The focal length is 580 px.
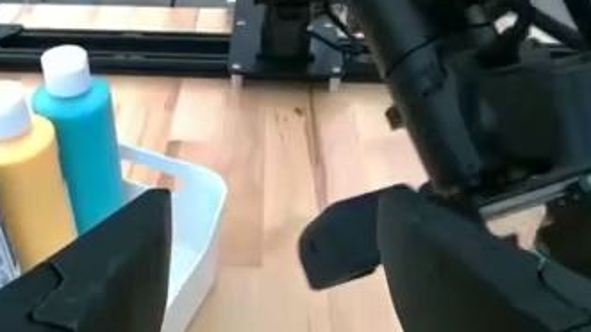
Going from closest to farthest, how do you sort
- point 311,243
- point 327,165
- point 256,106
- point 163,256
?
point 163,256 → point 311,243 → point 327,165 → point 256,106

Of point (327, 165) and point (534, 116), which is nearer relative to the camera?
point (534, 116)

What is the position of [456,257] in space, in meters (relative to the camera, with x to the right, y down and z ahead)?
(0.021, 0.012, 0.081)

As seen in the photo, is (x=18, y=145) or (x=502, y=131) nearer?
(x=502, y=131)

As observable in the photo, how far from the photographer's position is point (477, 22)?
24.9 cm

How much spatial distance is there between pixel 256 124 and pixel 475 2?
0.358m

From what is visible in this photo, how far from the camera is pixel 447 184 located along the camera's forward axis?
0.804ft

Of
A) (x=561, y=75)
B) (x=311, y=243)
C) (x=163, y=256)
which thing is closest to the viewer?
(x=163, y=256)

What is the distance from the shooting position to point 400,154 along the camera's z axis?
558mm

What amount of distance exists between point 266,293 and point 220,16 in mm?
445

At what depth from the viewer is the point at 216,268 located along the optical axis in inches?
17.03

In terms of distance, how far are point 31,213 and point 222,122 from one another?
0.290 metres

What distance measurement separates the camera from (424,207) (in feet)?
0.321

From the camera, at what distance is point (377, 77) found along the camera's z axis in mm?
647

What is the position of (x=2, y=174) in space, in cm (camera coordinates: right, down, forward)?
(-15.0, 0.5, 28.1)

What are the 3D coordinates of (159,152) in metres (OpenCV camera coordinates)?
(-0.128, -0.013, 0.532)

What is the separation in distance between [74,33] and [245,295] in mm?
425

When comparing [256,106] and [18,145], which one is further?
[256,106]

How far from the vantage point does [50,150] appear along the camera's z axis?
30.1 centimetres

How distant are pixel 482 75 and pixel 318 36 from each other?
41.4cm

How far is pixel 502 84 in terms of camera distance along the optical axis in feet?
0.738

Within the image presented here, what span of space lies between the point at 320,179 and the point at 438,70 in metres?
0.282

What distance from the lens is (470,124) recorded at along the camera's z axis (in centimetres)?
23.9
